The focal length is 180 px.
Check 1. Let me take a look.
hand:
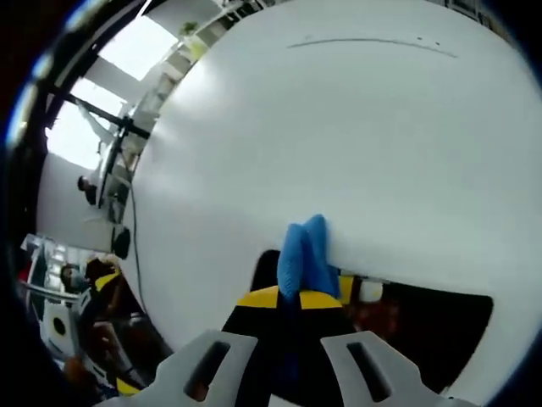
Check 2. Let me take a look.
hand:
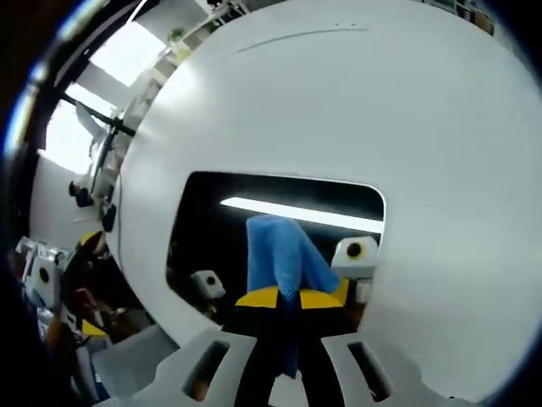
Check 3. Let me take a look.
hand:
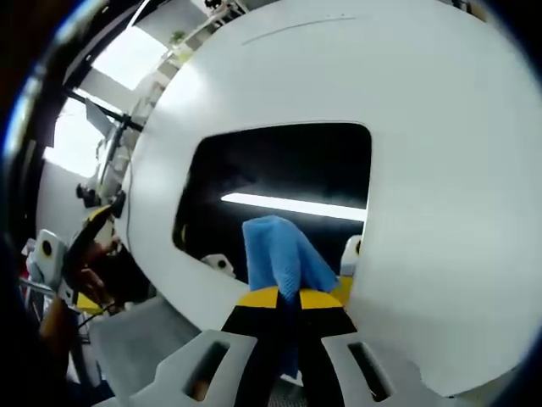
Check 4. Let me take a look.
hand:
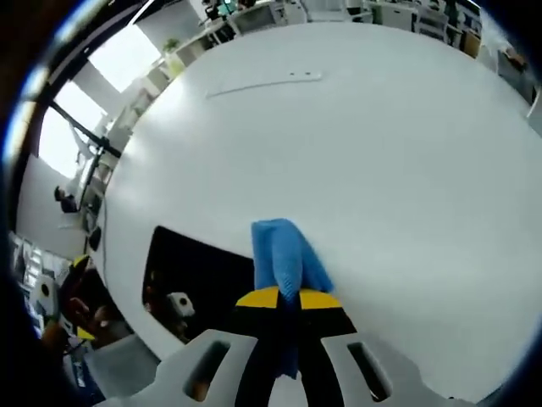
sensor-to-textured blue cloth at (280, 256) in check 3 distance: 4 inches.
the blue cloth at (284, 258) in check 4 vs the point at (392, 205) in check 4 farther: The point at (392, 205) in check 4.
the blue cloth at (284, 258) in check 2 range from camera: 4 inches.
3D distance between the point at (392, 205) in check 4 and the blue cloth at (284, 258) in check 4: 5 inches.
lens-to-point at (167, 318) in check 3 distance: 8 inches.
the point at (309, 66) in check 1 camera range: 8 inches.
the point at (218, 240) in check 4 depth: 9 inches.
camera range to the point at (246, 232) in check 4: 8 inches.
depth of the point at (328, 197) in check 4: 8 inches.
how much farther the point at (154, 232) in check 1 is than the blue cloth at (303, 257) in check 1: 6 inches.
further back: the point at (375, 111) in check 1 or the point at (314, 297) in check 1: The point at (375, 111) in check 1.
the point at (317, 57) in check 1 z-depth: 8 inches.
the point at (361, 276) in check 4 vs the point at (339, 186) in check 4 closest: The point at (361, 276) in check 4.
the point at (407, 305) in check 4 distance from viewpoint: 5 inches.
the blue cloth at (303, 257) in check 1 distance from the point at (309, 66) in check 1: 10 inches.
